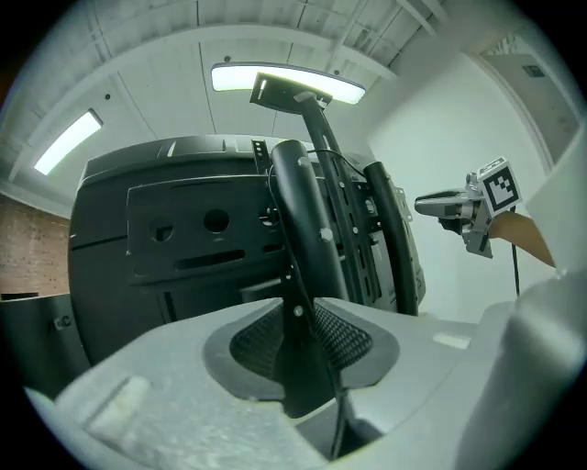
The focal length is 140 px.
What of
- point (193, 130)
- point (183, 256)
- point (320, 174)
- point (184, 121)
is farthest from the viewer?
point (193, 130)

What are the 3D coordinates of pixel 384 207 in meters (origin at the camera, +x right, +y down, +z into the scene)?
(0.184, -0.053, 0.254)

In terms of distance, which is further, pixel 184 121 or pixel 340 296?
pixel 184 121

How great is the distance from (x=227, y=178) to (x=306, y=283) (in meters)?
0.164

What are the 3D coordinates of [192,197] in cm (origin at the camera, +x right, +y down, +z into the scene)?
(-12.3, -4.2, 14.0)

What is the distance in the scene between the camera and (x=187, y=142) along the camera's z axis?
0.793ft

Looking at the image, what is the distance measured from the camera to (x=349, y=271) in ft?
0.713

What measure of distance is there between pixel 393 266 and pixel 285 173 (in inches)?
10.96

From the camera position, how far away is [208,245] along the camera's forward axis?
13.9 centimetres

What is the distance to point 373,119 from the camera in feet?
3.905

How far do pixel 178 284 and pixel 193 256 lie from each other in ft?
0.124

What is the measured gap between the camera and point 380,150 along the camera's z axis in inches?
49.77

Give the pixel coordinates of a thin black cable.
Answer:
(337, 428)

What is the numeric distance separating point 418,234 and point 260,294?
1511mm

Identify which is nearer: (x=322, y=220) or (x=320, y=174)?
(x=322, y=220)

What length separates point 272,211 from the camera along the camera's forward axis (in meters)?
0.181

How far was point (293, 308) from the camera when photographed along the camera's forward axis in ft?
0.690

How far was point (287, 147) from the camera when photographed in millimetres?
157
